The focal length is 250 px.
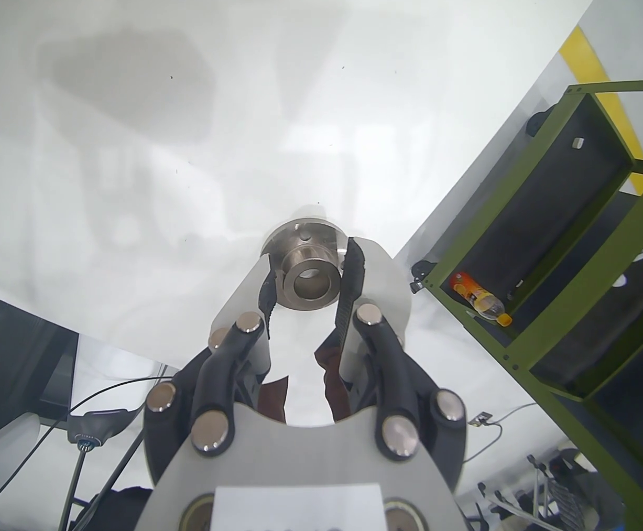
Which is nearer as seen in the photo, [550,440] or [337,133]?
[337,133]

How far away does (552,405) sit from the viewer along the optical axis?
0.46 m

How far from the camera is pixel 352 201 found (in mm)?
133

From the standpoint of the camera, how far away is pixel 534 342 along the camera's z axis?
0.49 meters

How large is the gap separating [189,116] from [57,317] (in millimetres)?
146

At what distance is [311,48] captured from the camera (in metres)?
0.10

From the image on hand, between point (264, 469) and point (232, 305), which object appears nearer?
point (264, 469)

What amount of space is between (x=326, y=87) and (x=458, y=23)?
0.07 metres

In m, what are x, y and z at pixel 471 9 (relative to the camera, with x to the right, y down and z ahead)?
(0.066, -0.112, 0.099)

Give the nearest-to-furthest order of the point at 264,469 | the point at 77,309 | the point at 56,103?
the point at 264,469 < the point at 56,103 < the point at 77,309

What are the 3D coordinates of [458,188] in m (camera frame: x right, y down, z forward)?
(0.430, -0.241, 0.790)

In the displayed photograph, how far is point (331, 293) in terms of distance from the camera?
5.10 inches

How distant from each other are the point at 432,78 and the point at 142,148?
137 mm

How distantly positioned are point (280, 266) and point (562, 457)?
3.13 m

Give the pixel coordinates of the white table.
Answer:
(116, 229)

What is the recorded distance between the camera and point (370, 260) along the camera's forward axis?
0.11 meters

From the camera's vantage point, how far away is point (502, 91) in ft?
0.38

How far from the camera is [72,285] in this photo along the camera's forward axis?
132mm
